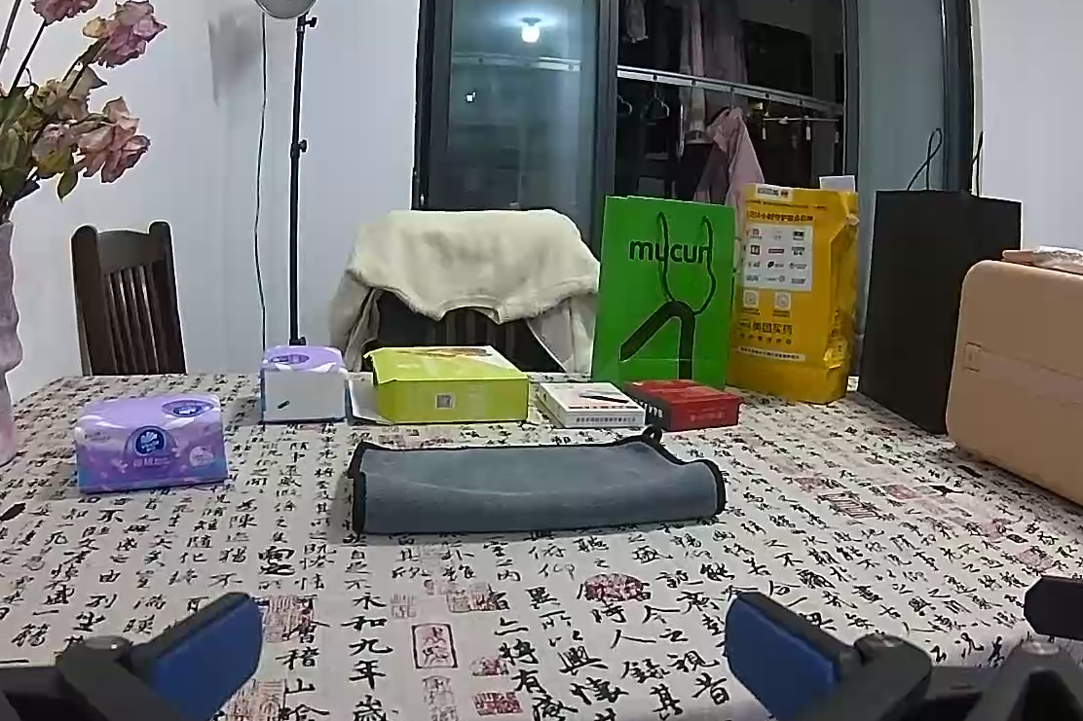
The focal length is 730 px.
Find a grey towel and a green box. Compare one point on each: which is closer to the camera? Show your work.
Grey towel: pixel (535, 489), depth ≈ 55.3 cm
Green box: pixel (447, 382), depth ≈ 79.9 cm
Depths: 55.3 < 79.9
Closer to the camera: grey towel
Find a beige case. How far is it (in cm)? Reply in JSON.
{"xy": [1075, 395], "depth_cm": 55.7}
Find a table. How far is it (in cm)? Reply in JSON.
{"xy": [14, 629], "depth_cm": 35.3}
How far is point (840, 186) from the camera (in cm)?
94.1
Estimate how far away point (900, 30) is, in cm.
235.2
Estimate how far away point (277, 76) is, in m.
1.87
